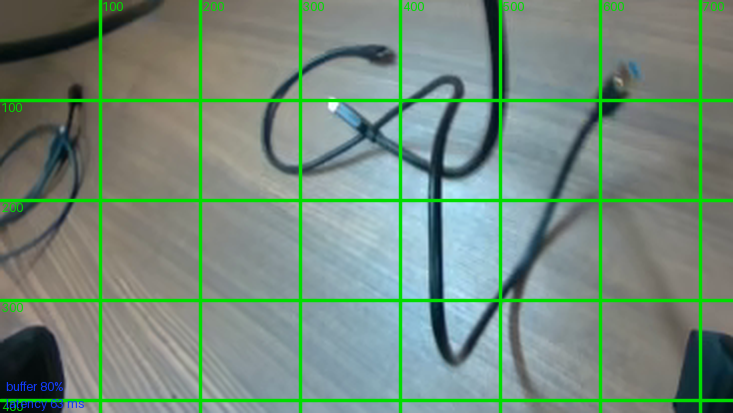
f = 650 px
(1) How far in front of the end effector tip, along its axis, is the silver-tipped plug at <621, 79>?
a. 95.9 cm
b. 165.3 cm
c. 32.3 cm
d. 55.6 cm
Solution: c
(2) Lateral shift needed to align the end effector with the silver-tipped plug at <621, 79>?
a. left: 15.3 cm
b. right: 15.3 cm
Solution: b
